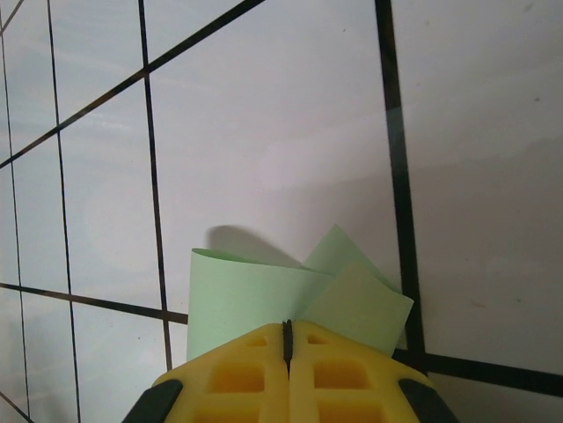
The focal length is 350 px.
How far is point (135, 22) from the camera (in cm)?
14.6
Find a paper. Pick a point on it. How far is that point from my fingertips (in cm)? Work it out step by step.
Where the fingertips would meet: pixel (288, 343), depth ≈ 9.3 cm
Paper: pixel (356, 307), depth ≈ 8.2 cm
Ahead = object depth − fingertip depth = 8.2 − 9.3 = -1.1 cm
Right of the fingertips ≈ 1.6 cm
Down from the fingertips ≈ -1.2 cm
Distance = √(ahead² + right² + down²) = √((-1.1)² + 1.6² + (-1.2)²) = 2.3 cm
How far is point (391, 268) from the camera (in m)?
0.080
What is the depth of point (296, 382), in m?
0.063
